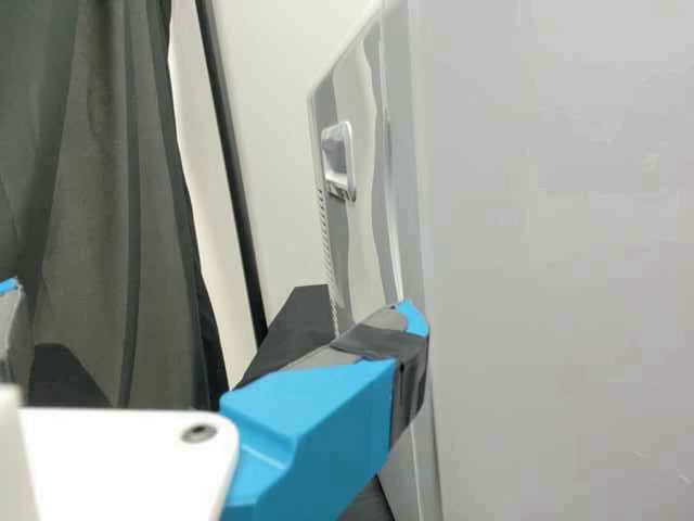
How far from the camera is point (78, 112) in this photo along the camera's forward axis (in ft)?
2.28

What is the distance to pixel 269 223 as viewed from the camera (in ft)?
3.31

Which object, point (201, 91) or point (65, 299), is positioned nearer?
point (65, 299)

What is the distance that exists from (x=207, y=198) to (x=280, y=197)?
0.18 m

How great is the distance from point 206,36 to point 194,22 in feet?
0.12

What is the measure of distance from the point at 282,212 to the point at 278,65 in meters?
0.27

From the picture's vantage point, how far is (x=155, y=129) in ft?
2.47

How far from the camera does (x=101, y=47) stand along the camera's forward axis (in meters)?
0.70

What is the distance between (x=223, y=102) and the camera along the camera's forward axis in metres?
0.97

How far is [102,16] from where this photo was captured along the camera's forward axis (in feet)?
2.29

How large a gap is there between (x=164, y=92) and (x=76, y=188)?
21.3 cm

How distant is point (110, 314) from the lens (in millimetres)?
723

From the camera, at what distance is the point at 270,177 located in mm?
978

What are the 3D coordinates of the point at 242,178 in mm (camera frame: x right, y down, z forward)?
(-214, -175, 1017)

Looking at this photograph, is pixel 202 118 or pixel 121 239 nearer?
pixel 121 239

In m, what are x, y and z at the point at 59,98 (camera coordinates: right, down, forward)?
(-0.392, -0.225, 0.676)

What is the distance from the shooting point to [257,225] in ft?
3.37

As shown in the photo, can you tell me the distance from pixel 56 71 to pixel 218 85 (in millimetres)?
339

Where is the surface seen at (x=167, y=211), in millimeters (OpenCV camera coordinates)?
(-277, -80, 764)

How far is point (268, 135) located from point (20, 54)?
418mm
